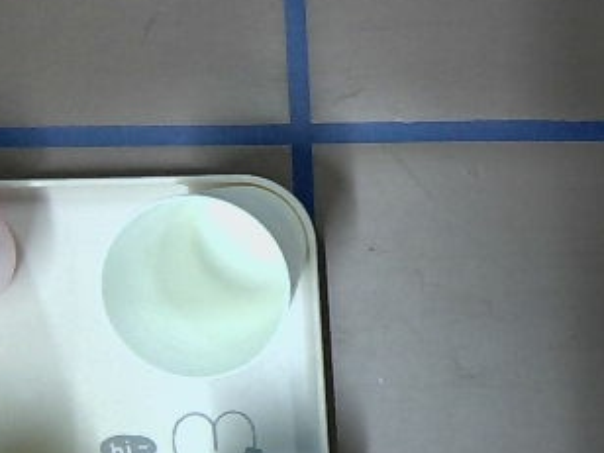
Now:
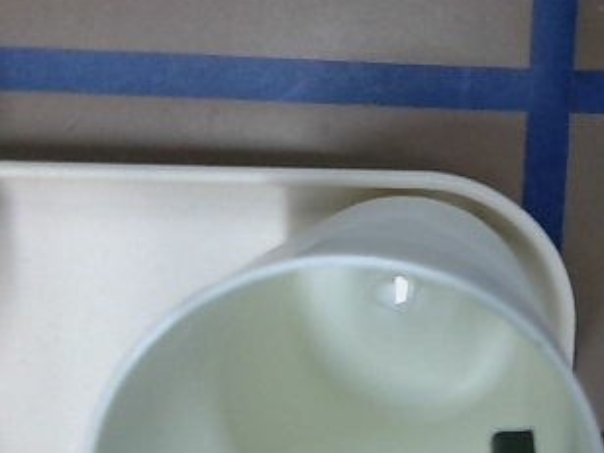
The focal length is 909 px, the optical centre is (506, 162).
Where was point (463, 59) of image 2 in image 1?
[260, 120]
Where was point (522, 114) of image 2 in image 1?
[289, 146]
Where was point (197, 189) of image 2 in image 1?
[137, 188]
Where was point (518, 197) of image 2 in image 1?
[292, 184]
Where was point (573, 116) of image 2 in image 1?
[314, 144]
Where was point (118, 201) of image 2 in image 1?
[101, 196]
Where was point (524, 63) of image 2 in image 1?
[288, 121]
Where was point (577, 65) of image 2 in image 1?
[314, 120]
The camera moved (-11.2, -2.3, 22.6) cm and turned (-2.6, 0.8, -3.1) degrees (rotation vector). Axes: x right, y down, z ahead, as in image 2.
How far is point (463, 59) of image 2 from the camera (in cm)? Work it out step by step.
Same point in image 1: (260, 120)
Lens distortion: small
With the camera's turn undone = (260, 120) rotated by (2.6, -0.8, 3.1) degrees = (249, 65)
Disparity in x = 249 − 463 = -214 px
Pixels from centre = 249 − 506 = -257 px
Depth = (focal length × move right − pixels from centre × move ahead) / disparity = (909 × (-11.2) − (-257) × 22.6) / (-214) = (-10180.8 − (-5808.2)) / (-214) = -4372.6 / (-214) = 20.4 cm
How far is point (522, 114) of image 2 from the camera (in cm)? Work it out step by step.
Same point in image 1: (289, 146)
Lens distortion: small
With the camera's turn undone = (289, 146) rotated by (2.6, -0.8, 3.1) degrees = (277, 92)
Disparity in x = 277 − 522 = -245 px
Pixels from centre = 277 − 506 = -229 px
Depth = (focal length × move right − pixels from centre × move ahead) / disparity = (909 × (-11.2) − (-229) × 22.6) / (-245) = (-10180.8 − (-5175.4)) / (-245) = -5005.4 / (-245) = 20.4 cm
